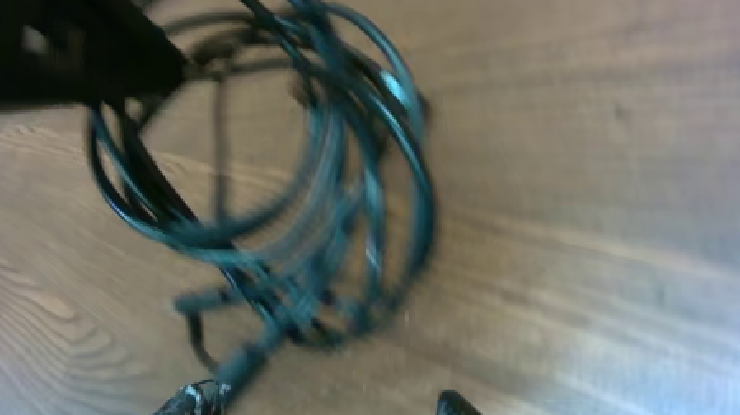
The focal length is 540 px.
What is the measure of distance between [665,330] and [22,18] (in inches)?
9.85

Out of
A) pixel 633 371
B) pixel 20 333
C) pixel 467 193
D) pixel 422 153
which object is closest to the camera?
pixel 633 371

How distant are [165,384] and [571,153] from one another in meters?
0.291

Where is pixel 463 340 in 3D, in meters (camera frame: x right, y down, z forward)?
(0.045, 0.065, 0.263)

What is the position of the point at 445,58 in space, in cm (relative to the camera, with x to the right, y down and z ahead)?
(4.9, -9.7, 35.6)

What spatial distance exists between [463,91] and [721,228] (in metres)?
0.158

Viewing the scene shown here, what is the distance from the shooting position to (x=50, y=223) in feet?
1.802

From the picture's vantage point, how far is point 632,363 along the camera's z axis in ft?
0.732

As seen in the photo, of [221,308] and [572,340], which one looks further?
[221,308]

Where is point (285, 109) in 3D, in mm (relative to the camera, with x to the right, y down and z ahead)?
(-66, -77, 418)

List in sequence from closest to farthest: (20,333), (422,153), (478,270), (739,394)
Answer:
(739,394), (478,270), (422,153), (20,333)

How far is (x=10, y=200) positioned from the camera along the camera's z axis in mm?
635

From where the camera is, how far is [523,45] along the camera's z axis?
32.7cm

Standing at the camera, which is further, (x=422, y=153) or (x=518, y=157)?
(x=422, y=153)

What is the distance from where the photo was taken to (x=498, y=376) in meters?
0.247

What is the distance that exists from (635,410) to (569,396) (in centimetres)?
2.5

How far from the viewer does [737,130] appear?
24.4cm

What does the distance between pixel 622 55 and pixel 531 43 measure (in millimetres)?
53

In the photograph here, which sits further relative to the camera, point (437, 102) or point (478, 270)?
point (437, 102)

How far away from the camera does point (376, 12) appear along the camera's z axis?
0.415 meters

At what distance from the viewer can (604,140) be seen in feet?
0.899

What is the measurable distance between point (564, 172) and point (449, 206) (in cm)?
6.2

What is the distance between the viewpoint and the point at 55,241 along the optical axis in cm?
52.4
